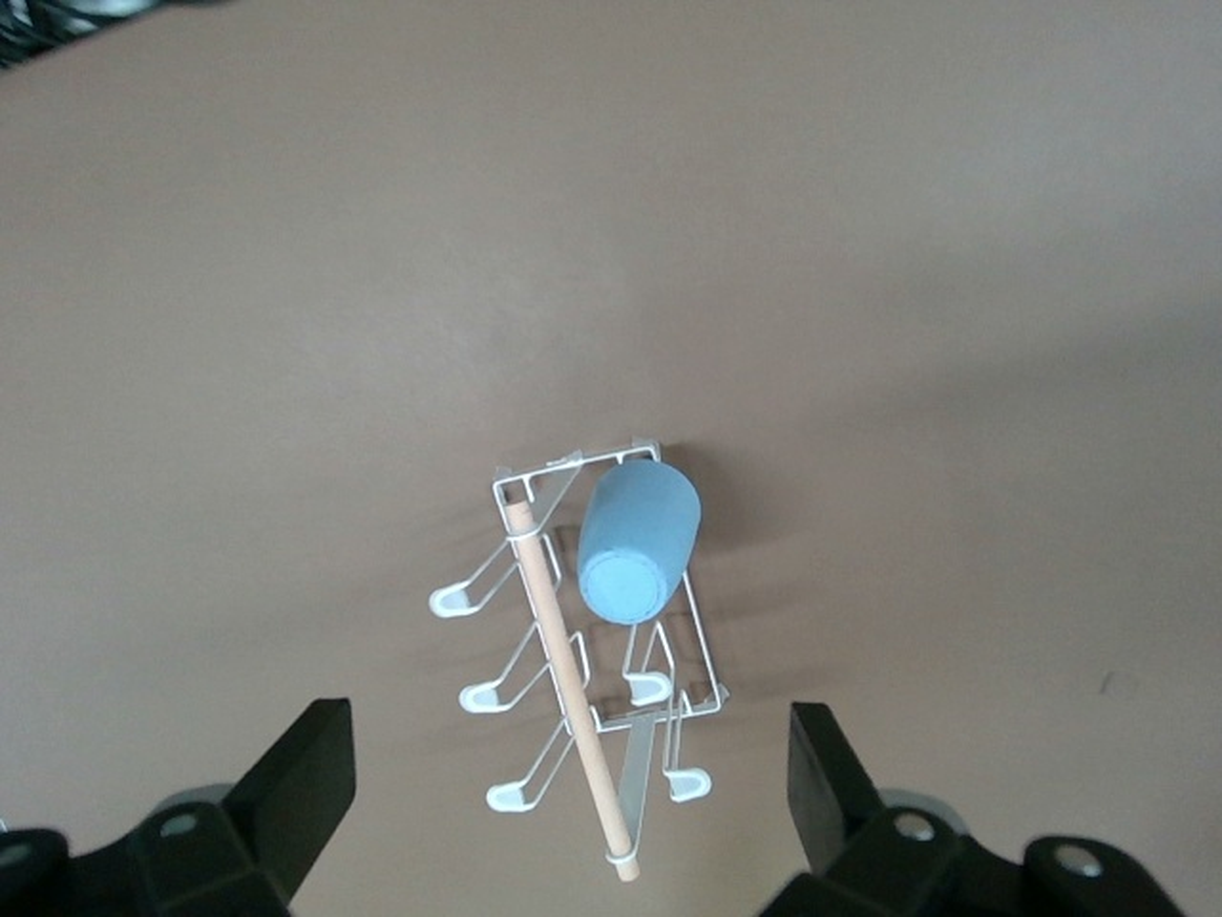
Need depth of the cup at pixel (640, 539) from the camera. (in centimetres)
43.7 centimetres
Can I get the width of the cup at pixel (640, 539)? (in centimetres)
6.9 centimetres
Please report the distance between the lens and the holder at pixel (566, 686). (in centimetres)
43.3 centimetres
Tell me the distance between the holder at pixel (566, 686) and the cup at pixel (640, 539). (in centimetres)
9.6 centimetres
